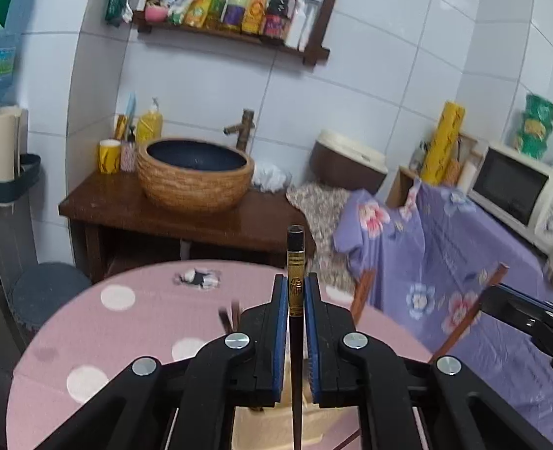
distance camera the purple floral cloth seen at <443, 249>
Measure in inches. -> 38 in
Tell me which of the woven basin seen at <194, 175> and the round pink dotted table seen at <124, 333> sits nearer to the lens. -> the round pink dotted table
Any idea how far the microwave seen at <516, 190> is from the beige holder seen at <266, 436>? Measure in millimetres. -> 1021 mm
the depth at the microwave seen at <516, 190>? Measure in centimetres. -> 78 cm
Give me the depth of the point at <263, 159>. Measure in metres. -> 1.24 m
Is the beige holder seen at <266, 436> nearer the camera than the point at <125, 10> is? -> yes
